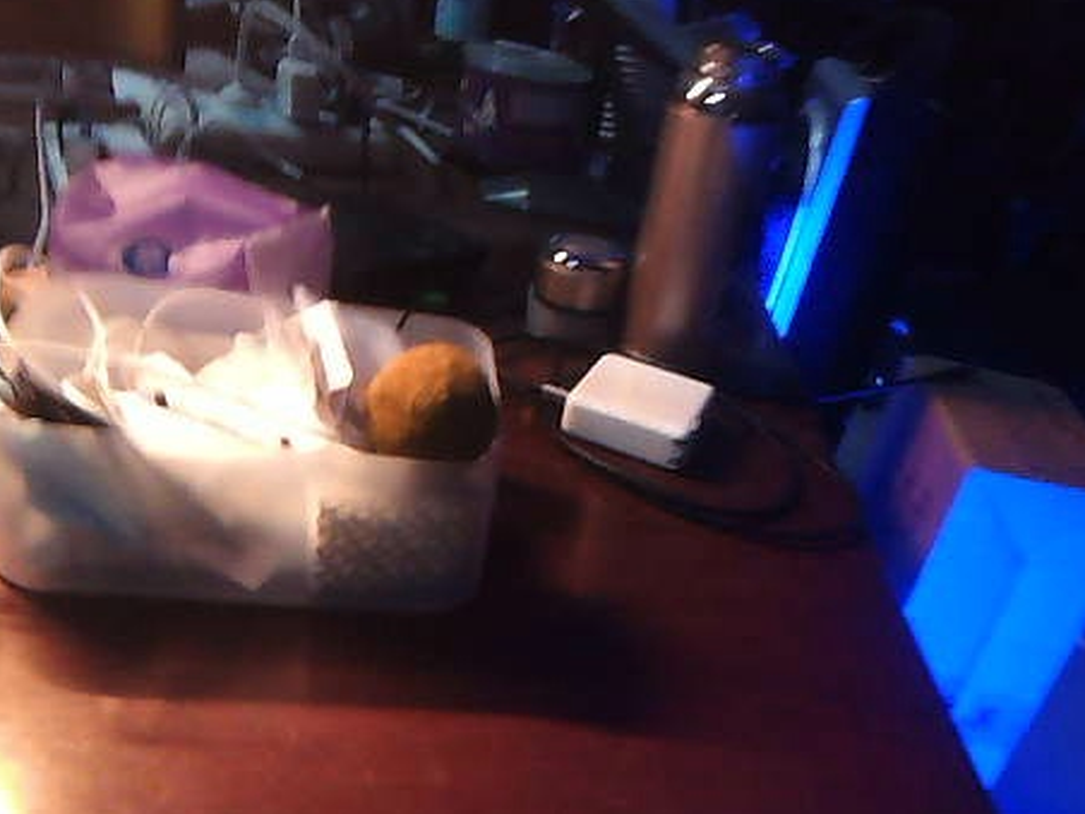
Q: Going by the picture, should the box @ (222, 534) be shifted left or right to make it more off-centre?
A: Left
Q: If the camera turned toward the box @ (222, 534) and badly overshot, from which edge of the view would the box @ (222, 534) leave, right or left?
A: Right
